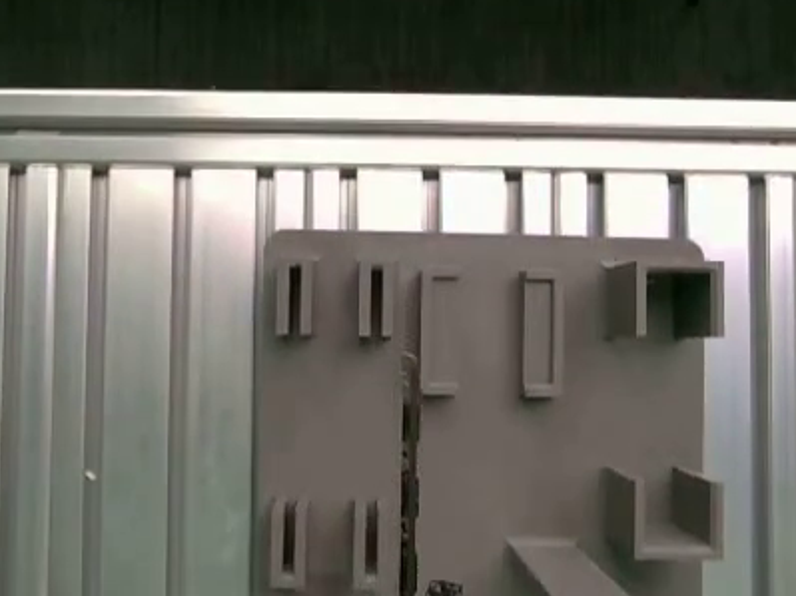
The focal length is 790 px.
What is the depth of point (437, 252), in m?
0.37
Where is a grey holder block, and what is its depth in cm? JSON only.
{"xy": [671, 301], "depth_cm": 37.0}
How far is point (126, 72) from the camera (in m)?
1.18
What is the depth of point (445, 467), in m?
0.36
